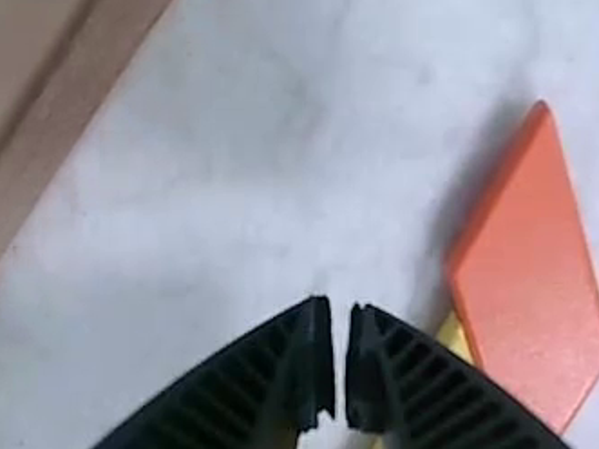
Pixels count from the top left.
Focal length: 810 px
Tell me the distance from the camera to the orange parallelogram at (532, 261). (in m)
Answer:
0.140 metres.
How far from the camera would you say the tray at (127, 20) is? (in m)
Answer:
0.143 metres.
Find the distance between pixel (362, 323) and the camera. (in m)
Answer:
0.120 metres.
